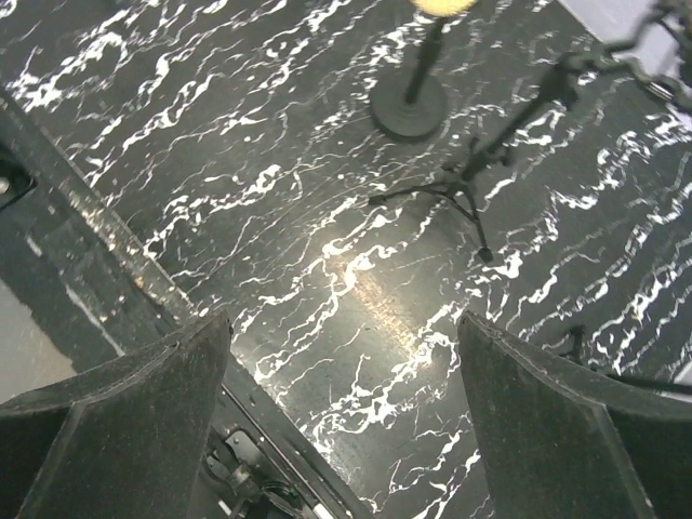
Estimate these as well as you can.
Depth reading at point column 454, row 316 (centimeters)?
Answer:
55.6 cm
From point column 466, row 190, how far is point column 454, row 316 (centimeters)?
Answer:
16.5 cm
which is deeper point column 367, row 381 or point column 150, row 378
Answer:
point column 367, row 381
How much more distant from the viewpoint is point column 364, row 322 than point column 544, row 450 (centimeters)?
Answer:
46.3 cm
